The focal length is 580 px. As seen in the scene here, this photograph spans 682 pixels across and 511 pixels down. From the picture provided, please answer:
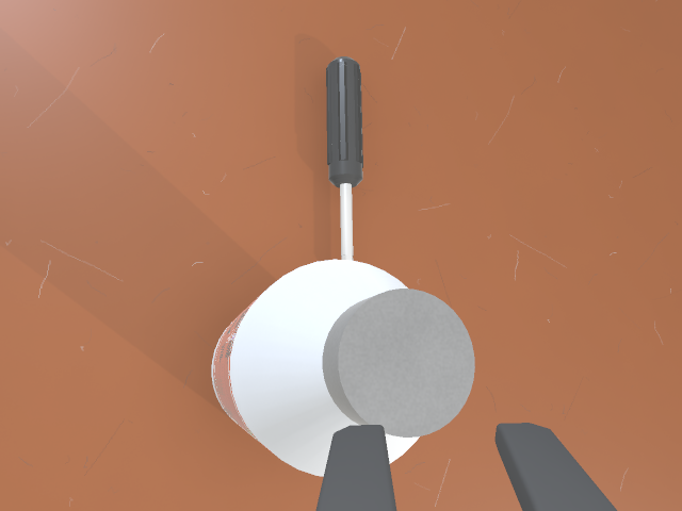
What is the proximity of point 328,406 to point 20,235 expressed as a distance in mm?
186

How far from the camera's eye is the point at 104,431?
0.804 feet

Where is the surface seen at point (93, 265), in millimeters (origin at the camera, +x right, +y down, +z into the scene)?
(-110, 4, 257)

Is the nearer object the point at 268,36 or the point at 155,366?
the point at 155,366

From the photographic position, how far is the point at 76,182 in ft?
0.86

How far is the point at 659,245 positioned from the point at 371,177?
182mm

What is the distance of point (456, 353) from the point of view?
0.12m

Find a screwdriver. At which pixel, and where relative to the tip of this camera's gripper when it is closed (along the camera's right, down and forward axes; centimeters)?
(344,138), offset (-1.2, -8.2, 20.1)

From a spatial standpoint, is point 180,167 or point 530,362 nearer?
point 180,167

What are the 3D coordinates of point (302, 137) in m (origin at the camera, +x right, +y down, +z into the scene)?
(-0.020, -0.060, 0.296)

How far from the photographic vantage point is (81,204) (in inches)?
10.25

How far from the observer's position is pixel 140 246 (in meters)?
0.26

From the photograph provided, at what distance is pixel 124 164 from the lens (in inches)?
10.58

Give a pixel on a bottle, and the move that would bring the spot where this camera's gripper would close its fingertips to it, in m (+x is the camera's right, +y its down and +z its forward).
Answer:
[367, 362], offset (-0.009, -0.004, 0.035)

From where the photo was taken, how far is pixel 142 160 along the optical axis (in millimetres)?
271

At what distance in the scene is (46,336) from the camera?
246mm

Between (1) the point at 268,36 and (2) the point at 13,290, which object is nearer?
(2) the point at 13,290

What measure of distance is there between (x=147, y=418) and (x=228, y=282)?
0.227ft

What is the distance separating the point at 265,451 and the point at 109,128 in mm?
166
